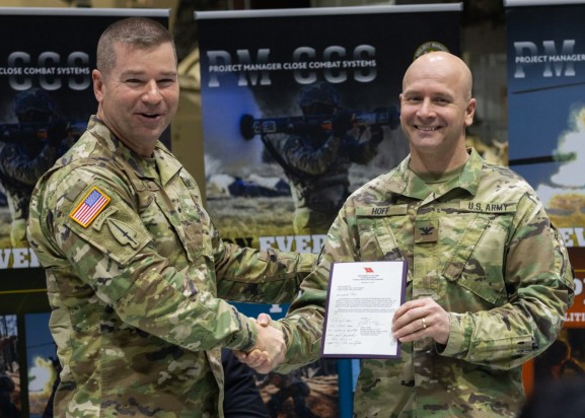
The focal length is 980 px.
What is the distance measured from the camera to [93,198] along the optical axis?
294 cm

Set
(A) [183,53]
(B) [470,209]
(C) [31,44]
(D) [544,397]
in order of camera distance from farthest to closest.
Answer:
(A) [183,53], (C) [31,44], (B) [470,209], (D) [544,397]

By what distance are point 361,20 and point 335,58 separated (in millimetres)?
235

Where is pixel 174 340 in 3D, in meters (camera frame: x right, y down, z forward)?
(-0.36, 0.40, 2.96)

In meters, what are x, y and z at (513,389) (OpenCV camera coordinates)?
(0.67, 0.55, 2.97)

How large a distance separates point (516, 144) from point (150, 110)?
2.51m

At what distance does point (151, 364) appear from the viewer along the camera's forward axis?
10.2ft

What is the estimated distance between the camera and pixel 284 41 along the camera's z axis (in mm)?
5061

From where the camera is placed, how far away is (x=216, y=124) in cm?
505

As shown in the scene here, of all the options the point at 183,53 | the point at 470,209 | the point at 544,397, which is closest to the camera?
the point at 544,397

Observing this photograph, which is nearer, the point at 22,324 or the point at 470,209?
the point at 470,209

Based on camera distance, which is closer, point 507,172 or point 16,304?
point 507,172

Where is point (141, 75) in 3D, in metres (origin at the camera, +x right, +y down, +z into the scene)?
(-0.48, -0.43, 3.13)

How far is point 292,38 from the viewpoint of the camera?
16.6ft

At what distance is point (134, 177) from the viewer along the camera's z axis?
3.10 m

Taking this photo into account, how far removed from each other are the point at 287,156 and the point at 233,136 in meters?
0.30

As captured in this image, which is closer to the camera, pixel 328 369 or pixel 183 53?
pixel 328 369

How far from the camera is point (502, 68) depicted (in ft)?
27.7

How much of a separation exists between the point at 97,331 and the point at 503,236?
128 centimetres

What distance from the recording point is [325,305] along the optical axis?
3.04m

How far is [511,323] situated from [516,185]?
0.45 meters

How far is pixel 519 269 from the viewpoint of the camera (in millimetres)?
2895

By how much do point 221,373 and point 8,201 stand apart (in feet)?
6.90
